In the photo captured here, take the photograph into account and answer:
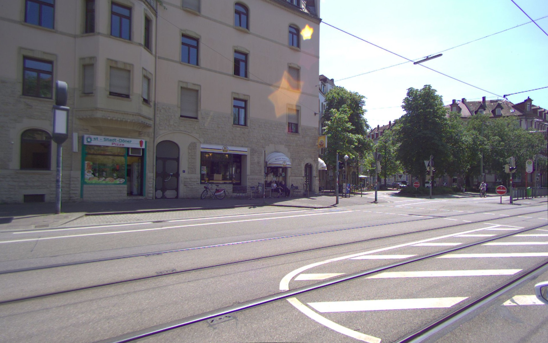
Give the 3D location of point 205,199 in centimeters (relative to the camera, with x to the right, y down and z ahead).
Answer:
(-421, 146, 1667)

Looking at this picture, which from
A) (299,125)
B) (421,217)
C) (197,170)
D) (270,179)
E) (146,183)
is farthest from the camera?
(299,125)

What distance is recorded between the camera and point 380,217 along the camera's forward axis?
36.7 ft

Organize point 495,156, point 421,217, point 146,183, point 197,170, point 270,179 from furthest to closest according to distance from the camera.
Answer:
point 495,156 → point 270,179 → point 197,170 → point 146,183 → point 421,217

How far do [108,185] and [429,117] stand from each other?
120ft

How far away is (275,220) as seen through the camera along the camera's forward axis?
32.5ft

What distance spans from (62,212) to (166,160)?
7507mm

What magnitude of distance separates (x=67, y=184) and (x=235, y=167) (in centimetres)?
1069

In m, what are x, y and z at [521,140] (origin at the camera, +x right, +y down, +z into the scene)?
(39.42, -5.04, 45.07)

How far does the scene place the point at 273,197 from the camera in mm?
19747

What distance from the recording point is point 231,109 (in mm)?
20499

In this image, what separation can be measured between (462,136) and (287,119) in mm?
27907

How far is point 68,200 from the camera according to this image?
13400 millimetres

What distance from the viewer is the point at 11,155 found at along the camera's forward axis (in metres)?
13.6

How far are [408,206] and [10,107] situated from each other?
21.4 meters

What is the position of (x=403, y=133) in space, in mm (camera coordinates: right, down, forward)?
(16807, -5136, 37042)

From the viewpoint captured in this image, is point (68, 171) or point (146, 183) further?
point (146, 183)

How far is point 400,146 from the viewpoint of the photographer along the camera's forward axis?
3524cm

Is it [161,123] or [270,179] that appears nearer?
[161,123]

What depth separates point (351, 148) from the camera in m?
37.0

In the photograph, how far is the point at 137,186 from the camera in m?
17.3

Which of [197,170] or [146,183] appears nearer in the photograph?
[146,183]

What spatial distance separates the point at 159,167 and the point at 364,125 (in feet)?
102
